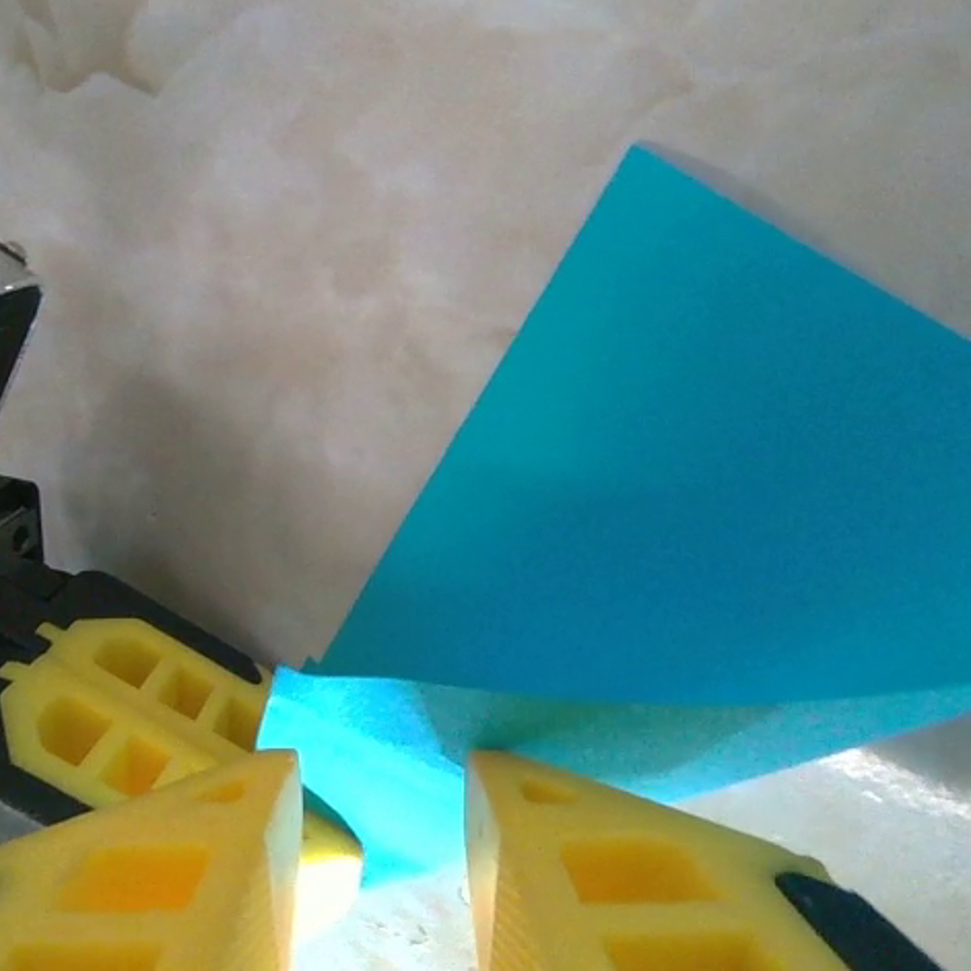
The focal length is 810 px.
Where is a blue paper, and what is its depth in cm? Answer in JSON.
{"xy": [734, 481], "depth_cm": 9.7}
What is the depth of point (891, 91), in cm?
8.4
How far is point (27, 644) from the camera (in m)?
0.13
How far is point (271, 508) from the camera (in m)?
0.15
